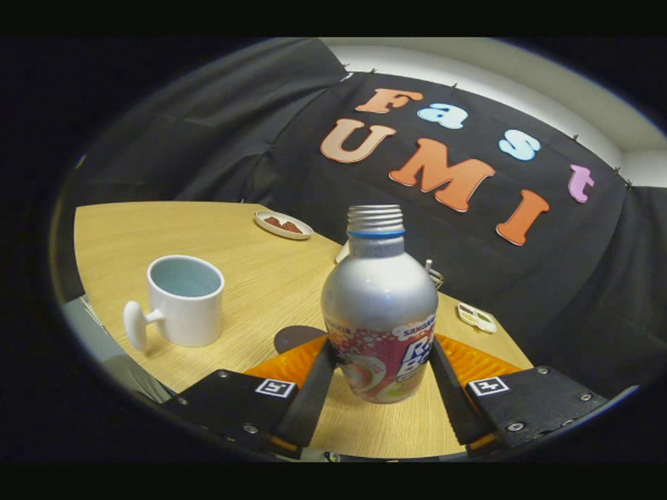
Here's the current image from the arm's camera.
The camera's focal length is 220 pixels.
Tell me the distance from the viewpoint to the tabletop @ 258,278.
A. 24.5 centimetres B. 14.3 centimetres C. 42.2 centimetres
C
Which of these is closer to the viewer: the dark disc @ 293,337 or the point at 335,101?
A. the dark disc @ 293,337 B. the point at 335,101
A
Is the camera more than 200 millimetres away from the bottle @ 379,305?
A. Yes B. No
B
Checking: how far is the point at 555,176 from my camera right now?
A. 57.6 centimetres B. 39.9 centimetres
A
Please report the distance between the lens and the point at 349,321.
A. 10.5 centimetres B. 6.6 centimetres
A
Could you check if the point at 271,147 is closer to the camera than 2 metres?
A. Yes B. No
A
